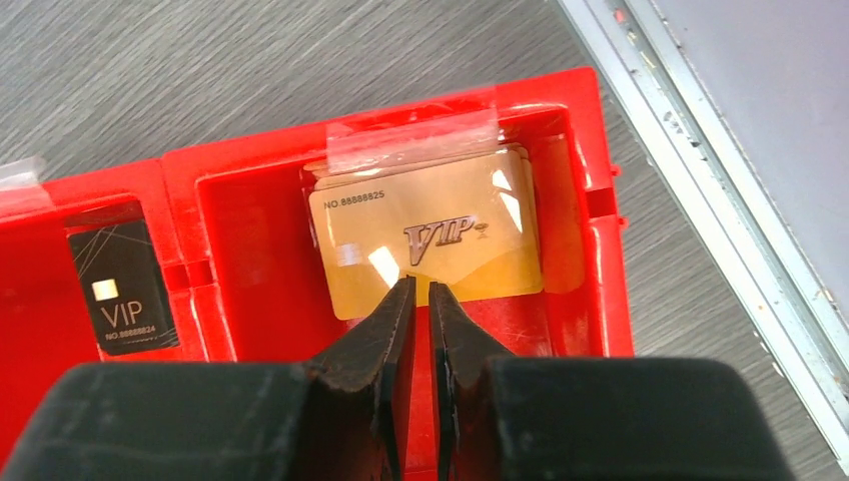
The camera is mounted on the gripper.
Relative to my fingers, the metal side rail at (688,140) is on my right.
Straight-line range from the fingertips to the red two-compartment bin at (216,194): 7.0 cm.
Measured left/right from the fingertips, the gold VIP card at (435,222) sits 0.6 cm to the right.
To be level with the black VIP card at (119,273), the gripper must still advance 3.2 cm.
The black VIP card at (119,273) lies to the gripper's left.
